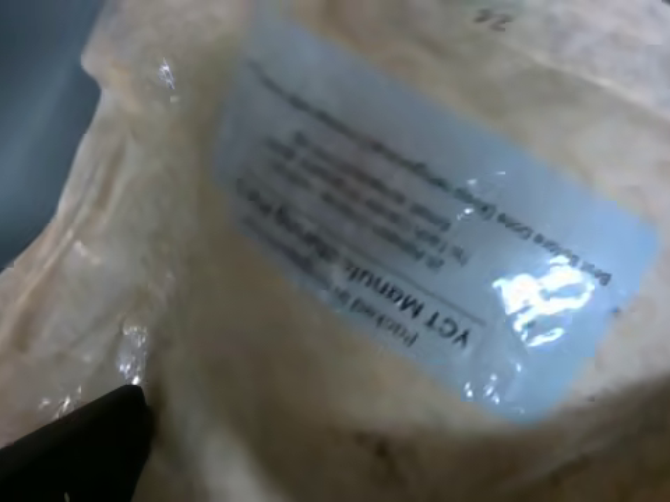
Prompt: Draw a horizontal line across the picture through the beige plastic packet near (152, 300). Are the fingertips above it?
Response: no

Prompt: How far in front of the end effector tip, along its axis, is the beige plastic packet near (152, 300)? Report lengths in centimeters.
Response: 1.6 cm

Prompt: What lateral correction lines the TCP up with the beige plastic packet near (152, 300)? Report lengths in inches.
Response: 1.9 in left

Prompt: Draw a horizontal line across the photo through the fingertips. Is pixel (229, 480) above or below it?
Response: below

